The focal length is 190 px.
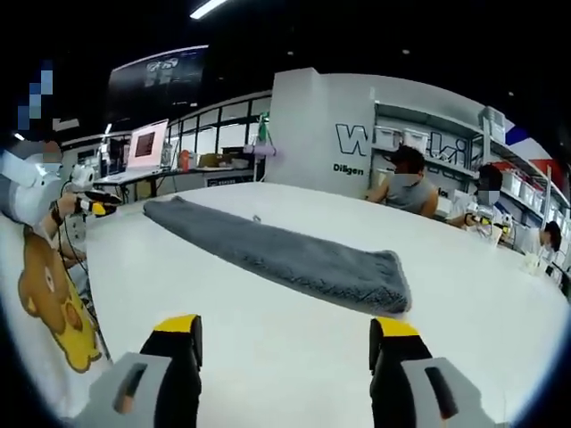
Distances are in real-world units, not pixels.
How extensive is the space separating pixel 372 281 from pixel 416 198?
4.037 ft

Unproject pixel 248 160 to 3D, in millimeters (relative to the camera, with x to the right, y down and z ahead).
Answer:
(-608, -1111, 2843)

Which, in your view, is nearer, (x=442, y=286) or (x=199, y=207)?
(x=442, y=286)

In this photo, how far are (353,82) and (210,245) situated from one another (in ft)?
10.040

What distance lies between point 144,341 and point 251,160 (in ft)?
9.962

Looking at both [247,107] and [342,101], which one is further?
[247,107]

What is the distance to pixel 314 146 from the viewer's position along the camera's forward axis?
103.07 inches

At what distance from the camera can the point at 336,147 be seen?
97.71 inches

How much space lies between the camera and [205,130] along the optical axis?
4.177m

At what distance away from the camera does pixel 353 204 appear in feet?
2.819

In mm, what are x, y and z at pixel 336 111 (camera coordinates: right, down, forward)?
(751, -1767, 2312)

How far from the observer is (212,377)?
12.1 centimetres

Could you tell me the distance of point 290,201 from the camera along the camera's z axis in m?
0.789

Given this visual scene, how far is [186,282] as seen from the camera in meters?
0.248

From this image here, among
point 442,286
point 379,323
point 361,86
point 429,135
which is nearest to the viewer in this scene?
point 379,323

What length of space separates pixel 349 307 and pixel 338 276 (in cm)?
5.3

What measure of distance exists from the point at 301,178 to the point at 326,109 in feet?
3.923

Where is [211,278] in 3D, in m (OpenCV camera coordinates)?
(-0.115, 0.075, 0.266)

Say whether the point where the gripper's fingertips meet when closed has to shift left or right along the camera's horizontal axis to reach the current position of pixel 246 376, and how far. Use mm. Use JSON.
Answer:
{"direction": "left", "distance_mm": 47}

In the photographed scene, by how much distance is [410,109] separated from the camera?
1.503m

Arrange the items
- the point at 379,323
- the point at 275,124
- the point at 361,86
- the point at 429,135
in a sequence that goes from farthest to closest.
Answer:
1. the point at 275,124
2. the point at 361,86
3. the point at 429,135
4. the point at 379,323

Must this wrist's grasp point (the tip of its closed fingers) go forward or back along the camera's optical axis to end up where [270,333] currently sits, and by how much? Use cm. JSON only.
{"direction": "forward", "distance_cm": 5.8}

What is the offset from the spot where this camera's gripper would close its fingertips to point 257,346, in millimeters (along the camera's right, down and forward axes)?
(-41, 66, 39)

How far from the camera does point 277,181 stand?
3.020 meters

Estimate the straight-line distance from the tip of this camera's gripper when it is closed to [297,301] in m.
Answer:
0.118

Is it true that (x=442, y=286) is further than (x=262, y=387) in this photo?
Yes

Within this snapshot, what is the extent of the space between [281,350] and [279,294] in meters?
0.093
